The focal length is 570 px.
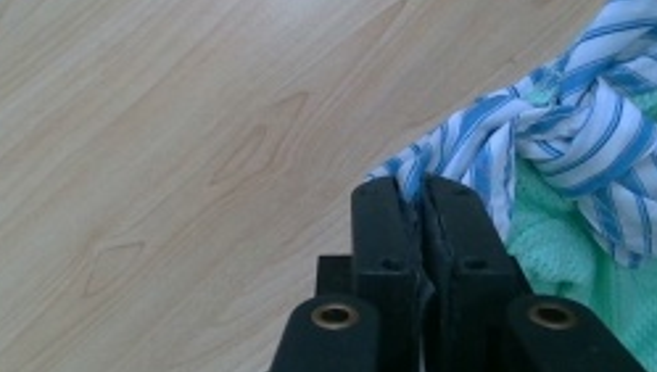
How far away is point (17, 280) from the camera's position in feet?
0.798

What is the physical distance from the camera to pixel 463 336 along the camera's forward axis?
0.241 ft

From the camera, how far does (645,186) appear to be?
10.5cm

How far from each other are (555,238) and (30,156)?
244 mm

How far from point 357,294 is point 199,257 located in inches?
6.71

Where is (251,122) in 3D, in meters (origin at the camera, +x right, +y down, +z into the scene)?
(-0.035, -0.029, 0.262)

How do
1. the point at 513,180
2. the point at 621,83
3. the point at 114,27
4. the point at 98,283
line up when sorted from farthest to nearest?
the point at 114,27 > the point at 98,283 > the point at 621,83 > the point at 513,180

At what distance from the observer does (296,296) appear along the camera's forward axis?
0.222 m

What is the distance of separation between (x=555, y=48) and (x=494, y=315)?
21.6 centimetres

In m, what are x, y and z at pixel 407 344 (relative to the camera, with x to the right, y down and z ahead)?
(0.011, 0.021, 0.076)

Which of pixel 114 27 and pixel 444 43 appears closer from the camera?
pixel 444 43

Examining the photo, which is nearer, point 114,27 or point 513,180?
point 513,180

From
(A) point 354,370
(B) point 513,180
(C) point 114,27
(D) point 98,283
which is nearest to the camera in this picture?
(A) point 354,370

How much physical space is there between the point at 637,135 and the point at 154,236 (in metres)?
0.195

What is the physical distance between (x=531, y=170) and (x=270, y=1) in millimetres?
216

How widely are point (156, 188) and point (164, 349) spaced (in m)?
0.071

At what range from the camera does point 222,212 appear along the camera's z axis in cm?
24.4

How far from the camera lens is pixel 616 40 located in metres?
0.110

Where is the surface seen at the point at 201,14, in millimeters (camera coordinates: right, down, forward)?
(-65, -88, 295)

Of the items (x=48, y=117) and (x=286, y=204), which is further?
(x=48, y=117)

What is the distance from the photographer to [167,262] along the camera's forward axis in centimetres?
23.7

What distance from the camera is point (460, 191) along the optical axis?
9.2 centimetres

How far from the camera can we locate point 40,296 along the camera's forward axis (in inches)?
9.38
